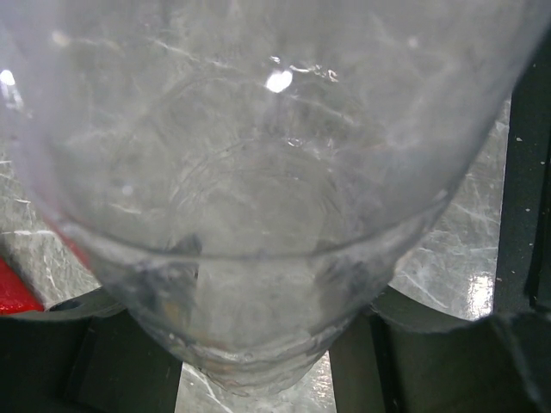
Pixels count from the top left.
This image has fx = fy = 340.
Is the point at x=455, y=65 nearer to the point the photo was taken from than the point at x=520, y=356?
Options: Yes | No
No
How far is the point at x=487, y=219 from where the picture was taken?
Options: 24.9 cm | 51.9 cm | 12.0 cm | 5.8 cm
24.9 cm
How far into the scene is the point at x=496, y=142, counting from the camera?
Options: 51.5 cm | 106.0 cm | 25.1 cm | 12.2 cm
25.1 cm
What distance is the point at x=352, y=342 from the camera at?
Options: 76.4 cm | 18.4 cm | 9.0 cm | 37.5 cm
9.0 cm
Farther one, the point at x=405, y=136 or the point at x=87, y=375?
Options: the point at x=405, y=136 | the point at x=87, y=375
the point at x=405, y=136
